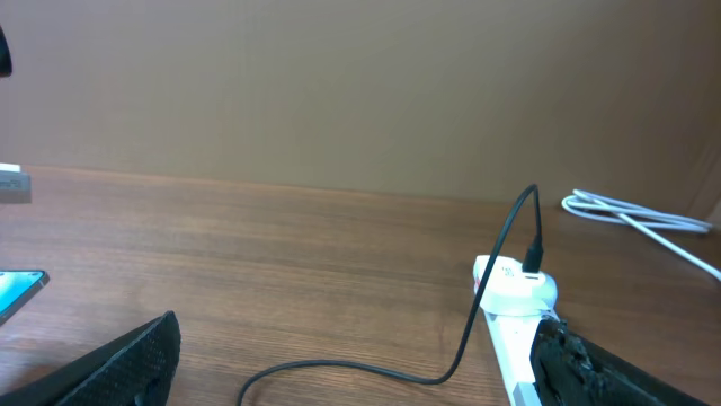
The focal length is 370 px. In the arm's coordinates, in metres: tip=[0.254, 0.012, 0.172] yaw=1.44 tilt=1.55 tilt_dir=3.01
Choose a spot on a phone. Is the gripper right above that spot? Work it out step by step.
Phone: pixel (24, 282)
Spot straight below the gripper: below the picture
Gap right in the picture ≈ -0.245 m
Gap up in the picture ≈ 0.146 m
Picture right, in the arm's axes = (cos(yaw), sin(yaw)) = (cos(1.44), sin(1.44)) = (0.130, 0.991)
Picture up, in the arm's axes = (-sin(yaw), cos(yaw)) = (-0.991, 0.130)
Move = gap right × picture right + gap up × picture up = -0.245 × (0.130, 0.991) + 0.146 × (-0.991, 0.130) = (-0.177, -0.224) m
Goal = tip + move = (0.254, 0.012) + (-0.177, -0.224) = (0.077, -0.212) m
Length of the move = √((-0.177)² + (-0.224)²) = 0.285 m
Lined up (within 0.02 m)? 0.285 ≥ 0.02, so no
